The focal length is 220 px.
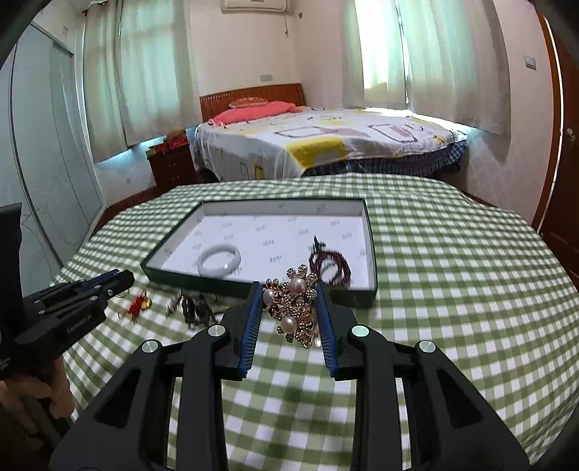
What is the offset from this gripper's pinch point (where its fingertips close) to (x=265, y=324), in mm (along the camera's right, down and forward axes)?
(-28, 64, 104)

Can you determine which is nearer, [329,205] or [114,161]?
[329,205]

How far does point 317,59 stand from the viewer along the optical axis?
2076mm

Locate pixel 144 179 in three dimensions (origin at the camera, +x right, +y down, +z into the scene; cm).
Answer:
(-169.2, -63.1, 216.3)

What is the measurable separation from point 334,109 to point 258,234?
213.5cm

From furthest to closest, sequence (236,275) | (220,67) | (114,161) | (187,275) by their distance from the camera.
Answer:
(220,67) > (114,161) > (236,275) > (187,275)

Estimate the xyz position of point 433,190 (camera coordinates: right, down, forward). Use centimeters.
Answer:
(38.6, -11.6, 49.9)

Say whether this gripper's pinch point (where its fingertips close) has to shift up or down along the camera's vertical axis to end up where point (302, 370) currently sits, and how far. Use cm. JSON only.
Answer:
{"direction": "down", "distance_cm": 9.2}

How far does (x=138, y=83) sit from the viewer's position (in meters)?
1.547

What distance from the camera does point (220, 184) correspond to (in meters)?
0.696

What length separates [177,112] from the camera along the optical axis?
1963mm

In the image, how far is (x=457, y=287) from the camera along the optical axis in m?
0.228

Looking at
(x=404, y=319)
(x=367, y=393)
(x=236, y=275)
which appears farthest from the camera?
(x=236, y=275)

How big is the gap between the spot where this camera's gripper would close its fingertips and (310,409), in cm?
11.8

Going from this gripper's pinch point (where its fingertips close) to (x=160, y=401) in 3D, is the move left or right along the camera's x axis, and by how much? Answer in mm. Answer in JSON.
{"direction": "left", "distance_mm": 42}

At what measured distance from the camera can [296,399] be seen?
158mm

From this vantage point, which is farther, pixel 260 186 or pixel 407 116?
pixel 407 116

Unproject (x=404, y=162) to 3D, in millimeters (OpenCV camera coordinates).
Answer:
(539, -331, 907)

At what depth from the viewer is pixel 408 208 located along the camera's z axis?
398 mm

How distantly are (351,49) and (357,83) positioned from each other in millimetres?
378

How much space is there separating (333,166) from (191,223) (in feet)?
1.668

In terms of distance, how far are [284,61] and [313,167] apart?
2659 mm

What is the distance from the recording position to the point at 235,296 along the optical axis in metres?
0.265

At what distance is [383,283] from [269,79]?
297.7 cm

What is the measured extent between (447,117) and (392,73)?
60.9 cm

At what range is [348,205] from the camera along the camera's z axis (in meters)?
0.387

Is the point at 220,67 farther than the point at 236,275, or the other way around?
the point at 220,67
